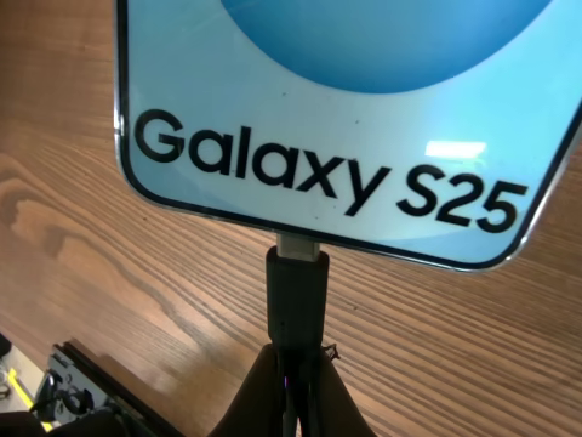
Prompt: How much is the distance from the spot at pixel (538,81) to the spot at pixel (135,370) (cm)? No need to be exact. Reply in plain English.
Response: 47 centimeters

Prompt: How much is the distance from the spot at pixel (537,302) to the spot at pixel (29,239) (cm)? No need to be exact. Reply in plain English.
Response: 60 centimeters

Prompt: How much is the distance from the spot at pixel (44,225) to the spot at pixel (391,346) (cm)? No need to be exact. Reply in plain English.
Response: 48 centimeters

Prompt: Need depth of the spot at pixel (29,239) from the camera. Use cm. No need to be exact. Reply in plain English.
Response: Its depth is about 54 centimeters.

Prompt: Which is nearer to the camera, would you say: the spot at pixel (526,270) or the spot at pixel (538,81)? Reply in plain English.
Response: The spot at pixel (538,81), by the look of it.

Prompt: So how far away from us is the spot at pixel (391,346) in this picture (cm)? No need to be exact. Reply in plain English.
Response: I'd estimate 30 centimeters.

